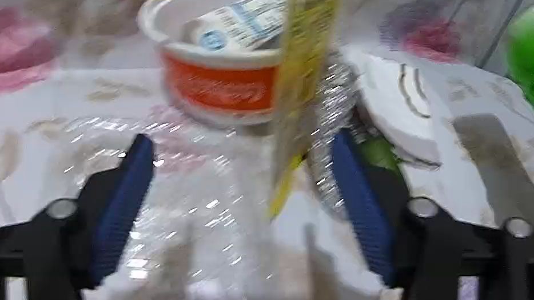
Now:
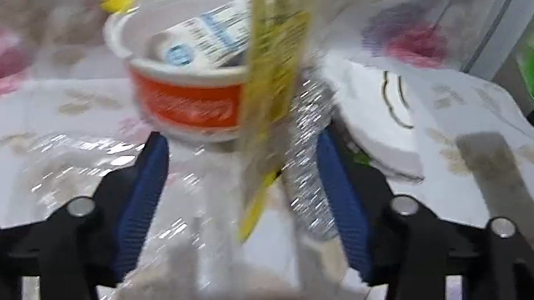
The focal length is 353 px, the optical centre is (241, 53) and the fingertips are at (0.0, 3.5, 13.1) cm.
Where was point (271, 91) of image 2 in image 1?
[301, 72]
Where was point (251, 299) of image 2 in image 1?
[280, 276]
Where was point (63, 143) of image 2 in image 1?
[97, 126]
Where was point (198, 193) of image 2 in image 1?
[228, 174]
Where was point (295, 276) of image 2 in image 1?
[321, 254]
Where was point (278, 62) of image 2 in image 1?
[309, 44]
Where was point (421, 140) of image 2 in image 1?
[437, 129]
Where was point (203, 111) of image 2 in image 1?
[235, 94]
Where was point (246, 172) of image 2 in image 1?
[276, 152]
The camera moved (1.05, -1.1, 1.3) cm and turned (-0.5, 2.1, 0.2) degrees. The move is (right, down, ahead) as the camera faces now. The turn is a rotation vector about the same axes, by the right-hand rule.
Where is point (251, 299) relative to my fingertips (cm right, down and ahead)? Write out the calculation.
In image 1: (280, 276)
Lens distortion: too large to triangulate
Estimated depth: about 16.3 cm
Right of the camera: about 0.5 cm
Down from the camera: about 13.8 cm
From the fingertips = (right, down, depth) - fingertips = (0.5, 13.8, 16.3) - (0.0, 3.5, 13.1) = (0.5, 10.3, 3.2) cm
If I closed now, would that point be between the fingertips? no
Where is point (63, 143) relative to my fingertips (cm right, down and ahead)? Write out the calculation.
In image 1: (97, 126)
Lens distortion: too large to triangulate
Estimated depth: about 22.7 cm
Right of the camera: about -12.9 cm
Down from the camera: about 6.5 cm
From the fingertips = (right, down, depth) - fingertips = (-12.9, 6.5, 22.7) - (0.0, 3.5, 13.1) = (-12.9, 3.0, 9.6) cm
If I closed now, would that point be between the fingertips? no
